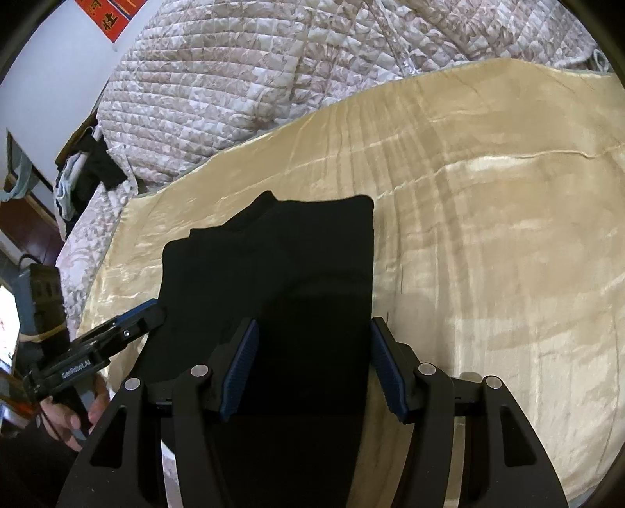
### Camera-wise, the shiny gold blanket at pixel <488, 234> or the surface at <303, 244>, which is closer?
the shiny gold blanket at pixel <488, 234>

### Which of the two, the surface at <114, 173> or the surface at <405, 446>, is further from the camera?
the surface at <114, 173>

### Identify whichever of the surface at <496, 126> and the surface at <142, 246> lies farther from the camera.
the surface at <142, 246>

### The surface at <410, 204> — depth? Report lengths in cm.
15.1 centimetres

